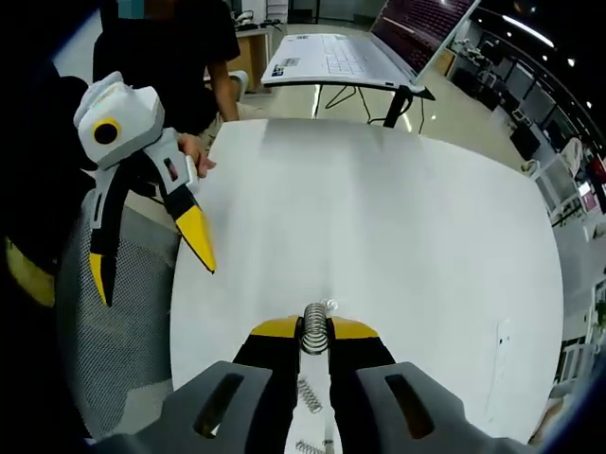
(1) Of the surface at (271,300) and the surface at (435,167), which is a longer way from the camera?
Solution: The surface at (435,167).
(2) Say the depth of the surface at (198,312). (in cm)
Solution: 22.8 centimeters.
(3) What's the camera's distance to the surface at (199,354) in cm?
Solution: 20.4 centimeters.
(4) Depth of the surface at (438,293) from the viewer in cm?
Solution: 25.5 centimeters.
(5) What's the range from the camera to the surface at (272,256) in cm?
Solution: 26.7 centimeters.
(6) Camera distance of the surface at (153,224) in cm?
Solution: 23.0 centimeters.
